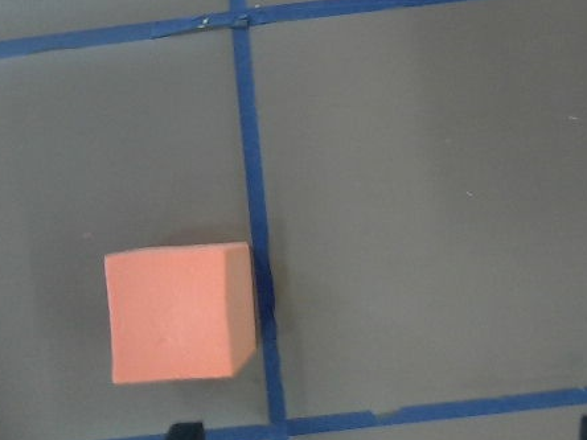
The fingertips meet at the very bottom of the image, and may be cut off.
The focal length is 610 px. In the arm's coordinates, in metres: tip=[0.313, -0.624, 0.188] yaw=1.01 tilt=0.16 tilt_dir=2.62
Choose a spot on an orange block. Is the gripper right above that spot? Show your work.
Orange block: at (179, 300)
Going straight down, the gripper lands at: (369, 334)
Offset right in the picture ≈ -0.091 m
Offset up in the picture ≈ 0.026 m
Picture right, in the arm's axes = (cos(yaw), sin(yaw)) = (cos(1.01), sin(1.01)) = (0.532, 0.847)
Picture up, in the arm's axes = (-sin(yaw), cos(yaw)) = (-0.847, 0.532)
Move = offset right × picture right + offset up × picture up = -0.091 × (0.532, 0.847) + 0.026 × (-0.847, 0.532) = (-0.070, -0.063) m
Goal = tip + move = (0.313, -0.624) + (-0.070, -0.063) = (0.243, -0.687) m
Distance to move = √((-0.070)² + (-0.063)²) = 0.094 m
Lined up (within 0.02 m)? 0.094 ≥ 0.02, so no
